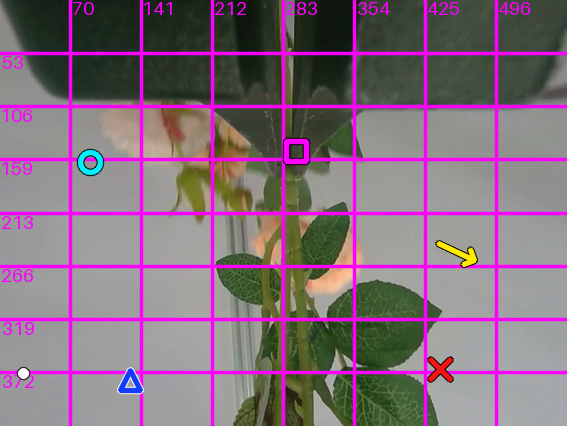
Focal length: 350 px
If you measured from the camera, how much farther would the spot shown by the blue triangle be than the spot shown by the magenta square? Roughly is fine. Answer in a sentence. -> It's 327 millimetres deeper.
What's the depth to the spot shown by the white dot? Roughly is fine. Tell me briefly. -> Roughly 353 millimetres from the viewpoint.
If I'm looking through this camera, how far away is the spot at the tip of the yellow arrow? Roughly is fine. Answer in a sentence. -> I'd estimate 449 millimetres.
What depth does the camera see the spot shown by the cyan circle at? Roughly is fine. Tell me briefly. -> Roughly 442 millimetres.
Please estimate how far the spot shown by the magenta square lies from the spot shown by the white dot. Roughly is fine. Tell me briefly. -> About 408 millimetres, straight-line.
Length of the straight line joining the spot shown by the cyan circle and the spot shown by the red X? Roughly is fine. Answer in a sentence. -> My estimate is 528 millimetres.
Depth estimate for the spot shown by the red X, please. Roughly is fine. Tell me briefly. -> About 448 millimetres from the camera.
